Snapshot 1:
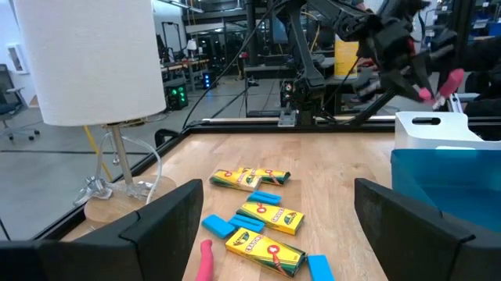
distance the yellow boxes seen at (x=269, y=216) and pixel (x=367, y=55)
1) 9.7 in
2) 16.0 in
2)
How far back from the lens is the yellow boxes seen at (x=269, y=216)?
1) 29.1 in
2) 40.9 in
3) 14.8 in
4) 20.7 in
3)
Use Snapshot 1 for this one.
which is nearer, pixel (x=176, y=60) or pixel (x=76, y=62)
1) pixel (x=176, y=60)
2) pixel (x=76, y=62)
2)
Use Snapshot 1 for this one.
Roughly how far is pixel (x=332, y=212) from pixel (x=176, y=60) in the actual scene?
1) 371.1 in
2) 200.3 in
2)
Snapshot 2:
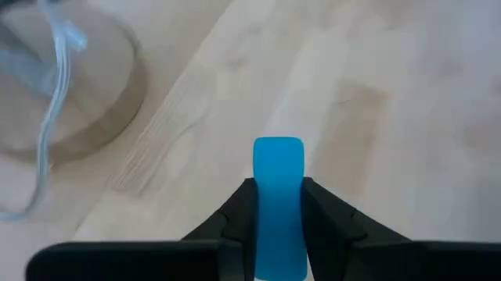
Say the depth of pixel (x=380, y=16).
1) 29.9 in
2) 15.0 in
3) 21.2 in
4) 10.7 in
4)
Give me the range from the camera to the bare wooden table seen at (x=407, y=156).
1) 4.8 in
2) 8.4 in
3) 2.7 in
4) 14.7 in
2)
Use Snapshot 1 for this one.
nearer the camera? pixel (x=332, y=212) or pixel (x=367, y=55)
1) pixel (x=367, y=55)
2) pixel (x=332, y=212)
2)
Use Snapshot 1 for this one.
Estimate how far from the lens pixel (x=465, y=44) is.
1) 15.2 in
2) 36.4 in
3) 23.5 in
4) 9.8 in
3)
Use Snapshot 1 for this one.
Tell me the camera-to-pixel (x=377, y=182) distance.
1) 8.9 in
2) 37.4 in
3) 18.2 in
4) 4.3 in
3)
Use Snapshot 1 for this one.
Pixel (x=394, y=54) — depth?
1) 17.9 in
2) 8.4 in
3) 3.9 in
1)
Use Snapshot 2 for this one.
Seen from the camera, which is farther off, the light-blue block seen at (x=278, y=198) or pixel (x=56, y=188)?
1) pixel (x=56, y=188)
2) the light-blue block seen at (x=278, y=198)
1)
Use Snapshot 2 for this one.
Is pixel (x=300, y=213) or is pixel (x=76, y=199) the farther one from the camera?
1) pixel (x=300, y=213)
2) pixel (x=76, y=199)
2)
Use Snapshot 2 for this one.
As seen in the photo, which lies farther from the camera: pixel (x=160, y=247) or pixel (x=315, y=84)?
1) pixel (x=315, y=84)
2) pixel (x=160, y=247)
1)
